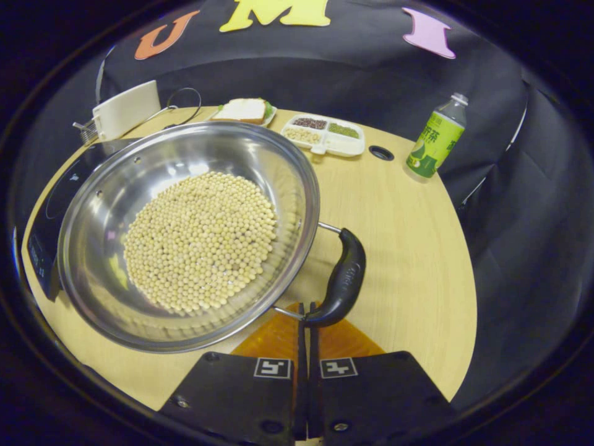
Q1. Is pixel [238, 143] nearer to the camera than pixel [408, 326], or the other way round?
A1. pixel [408, 326]

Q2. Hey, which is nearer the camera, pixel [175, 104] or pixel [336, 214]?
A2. pixel [336, 214]

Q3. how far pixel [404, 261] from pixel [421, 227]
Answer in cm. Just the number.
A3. 7.3

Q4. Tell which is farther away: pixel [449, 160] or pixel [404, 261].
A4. pixel [449, 160]

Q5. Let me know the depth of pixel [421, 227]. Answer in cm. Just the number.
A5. 23.7

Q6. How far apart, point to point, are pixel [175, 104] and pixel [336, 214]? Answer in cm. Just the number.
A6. 75.4

